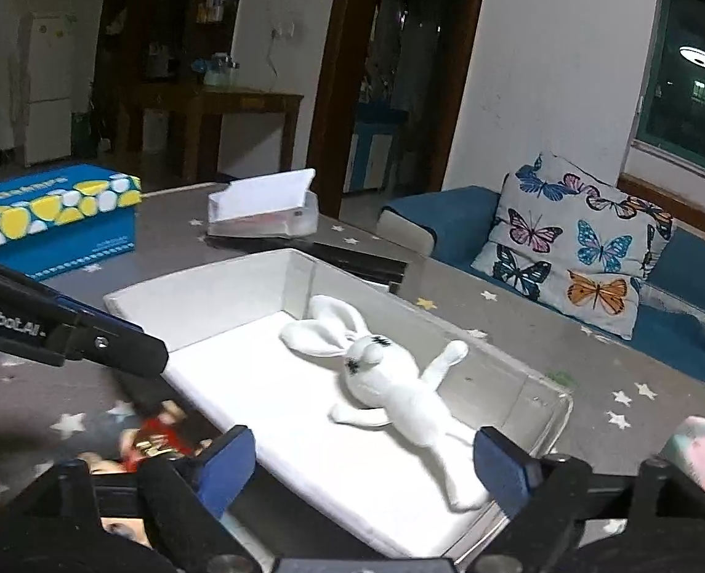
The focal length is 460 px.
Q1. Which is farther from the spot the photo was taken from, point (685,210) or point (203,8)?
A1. point (203,8)

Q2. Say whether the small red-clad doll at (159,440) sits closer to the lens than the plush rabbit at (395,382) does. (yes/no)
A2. Yes.

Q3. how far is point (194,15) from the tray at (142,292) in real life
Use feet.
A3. 11.0

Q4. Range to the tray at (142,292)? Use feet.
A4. 1.0

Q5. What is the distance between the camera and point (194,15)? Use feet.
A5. 9.2

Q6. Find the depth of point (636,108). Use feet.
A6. 4.9

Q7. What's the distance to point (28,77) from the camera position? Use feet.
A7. 9.5

